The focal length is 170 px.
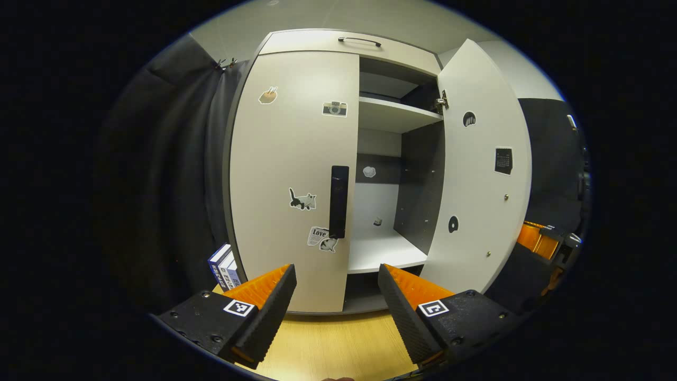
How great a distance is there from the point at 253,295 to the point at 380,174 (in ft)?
1.948

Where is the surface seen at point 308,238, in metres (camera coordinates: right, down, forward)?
(-0.056, 0.099, 0.311)

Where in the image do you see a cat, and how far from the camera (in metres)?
[302, 199], 0.296 metres

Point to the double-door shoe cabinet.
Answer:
[318,45]

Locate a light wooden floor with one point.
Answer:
(328, 350)

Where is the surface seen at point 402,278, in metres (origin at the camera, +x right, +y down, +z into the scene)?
(0.050, 0.075, 0.108)

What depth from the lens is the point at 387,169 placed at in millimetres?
611

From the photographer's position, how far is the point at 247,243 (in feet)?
0.971

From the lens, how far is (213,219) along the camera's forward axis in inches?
25.58

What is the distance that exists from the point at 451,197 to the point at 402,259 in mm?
230

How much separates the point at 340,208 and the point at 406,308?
211 mm

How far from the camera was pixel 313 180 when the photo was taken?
0.292 meters

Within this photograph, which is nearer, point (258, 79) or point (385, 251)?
point (258, 79)

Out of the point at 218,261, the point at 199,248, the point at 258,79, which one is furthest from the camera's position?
the point at 199,248

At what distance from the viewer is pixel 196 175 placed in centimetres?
55.0

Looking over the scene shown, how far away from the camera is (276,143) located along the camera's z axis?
272 millimetres

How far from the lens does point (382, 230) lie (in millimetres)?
624

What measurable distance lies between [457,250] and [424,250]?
0.155 m

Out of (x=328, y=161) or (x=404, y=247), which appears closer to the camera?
(x=328, y=161)

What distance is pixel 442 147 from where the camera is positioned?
35.5 cm
